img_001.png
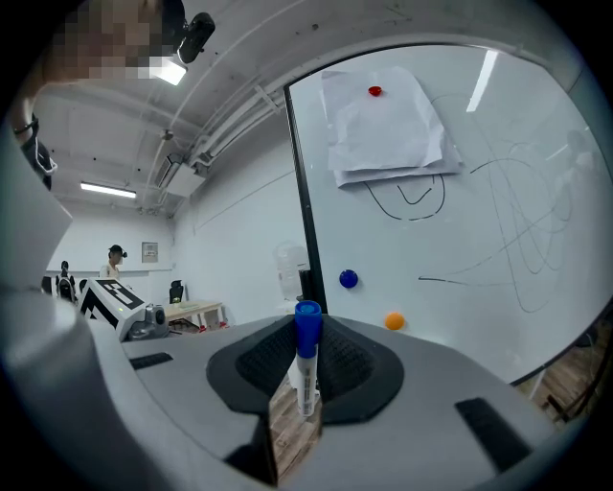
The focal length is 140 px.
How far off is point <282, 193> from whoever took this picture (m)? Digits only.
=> 1.52
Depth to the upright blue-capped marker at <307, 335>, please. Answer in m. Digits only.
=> 0.10
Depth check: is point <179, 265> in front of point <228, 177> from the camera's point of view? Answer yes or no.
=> no
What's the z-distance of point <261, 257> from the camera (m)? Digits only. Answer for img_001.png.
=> 1.59
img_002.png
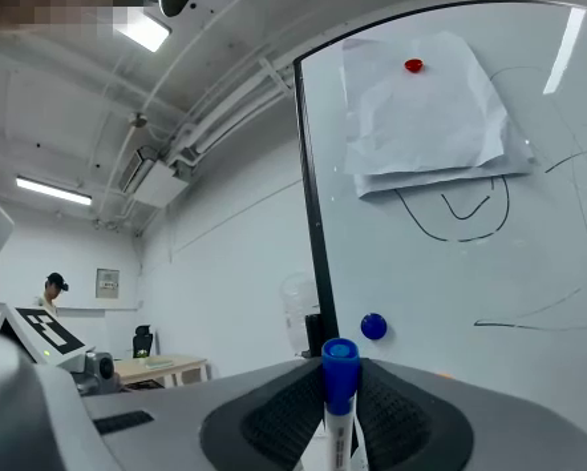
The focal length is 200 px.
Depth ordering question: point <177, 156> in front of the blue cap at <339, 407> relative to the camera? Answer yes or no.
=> no
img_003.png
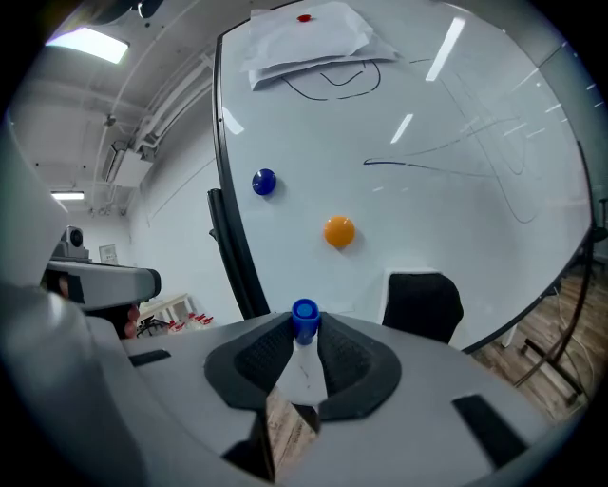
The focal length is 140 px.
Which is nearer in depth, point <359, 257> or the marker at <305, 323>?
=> marker at <305, 323>
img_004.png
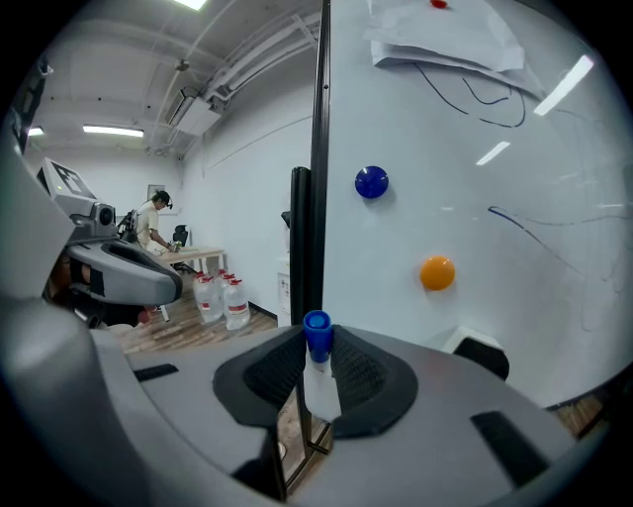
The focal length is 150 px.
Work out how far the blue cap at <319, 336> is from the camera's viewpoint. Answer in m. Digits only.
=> 0.10
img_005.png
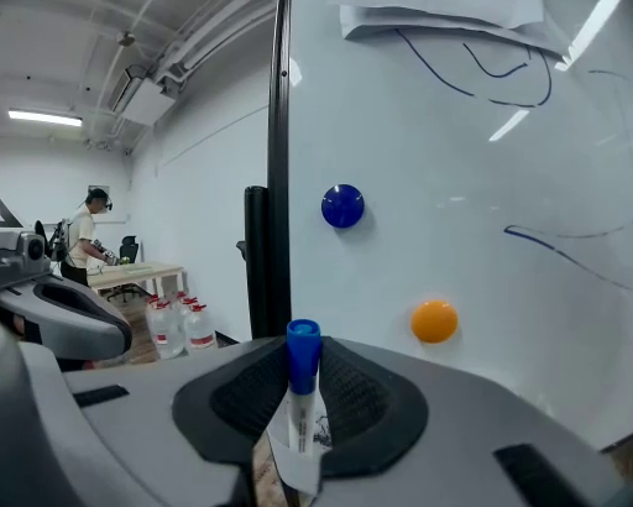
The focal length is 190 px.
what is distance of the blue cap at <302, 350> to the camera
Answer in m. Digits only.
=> 0.10
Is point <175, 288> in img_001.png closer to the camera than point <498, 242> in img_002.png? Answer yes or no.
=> no
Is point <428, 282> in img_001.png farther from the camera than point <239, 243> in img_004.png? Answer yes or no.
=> no
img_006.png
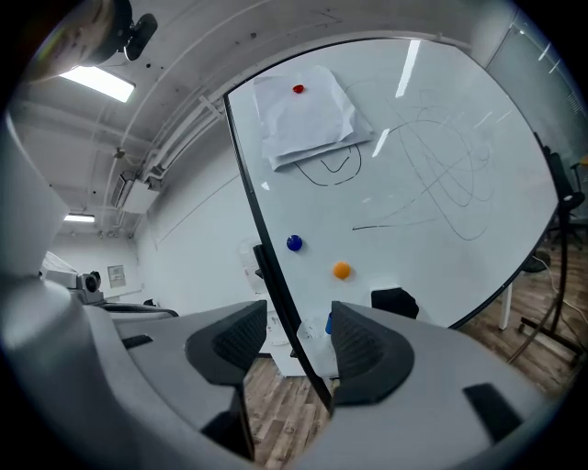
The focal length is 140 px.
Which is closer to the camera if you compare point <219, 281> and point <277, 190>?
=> point <277, 190>
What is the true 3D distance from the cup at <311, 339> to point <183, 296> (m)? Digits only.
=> 2.55
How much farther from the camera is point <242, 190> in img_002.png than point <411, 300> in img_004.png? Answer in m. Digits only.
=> 1.99
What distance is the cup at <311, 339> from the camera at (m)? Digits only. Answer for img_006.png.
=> 0.24
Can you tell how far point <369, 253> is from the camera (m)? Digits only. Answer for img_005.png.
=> 0.13
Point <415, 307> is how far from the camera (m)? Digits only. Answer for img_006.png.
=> 0.16
